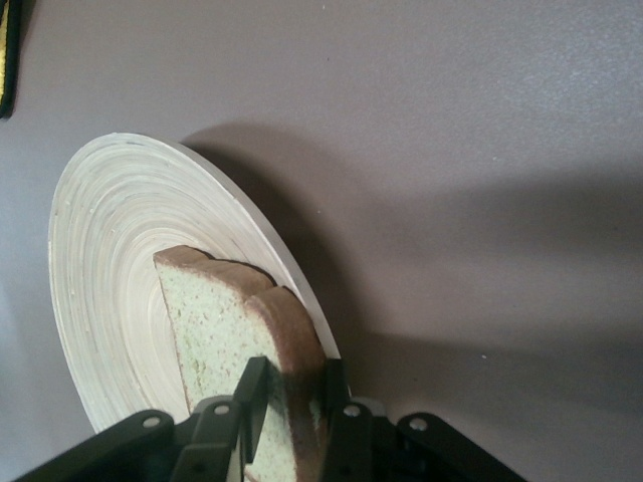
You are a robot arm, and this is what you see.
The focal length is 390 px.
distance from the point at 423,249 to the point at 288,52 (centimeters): 11.5
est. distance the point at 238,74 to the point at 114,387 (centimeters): 28.5
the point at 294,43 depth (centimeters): 18.6
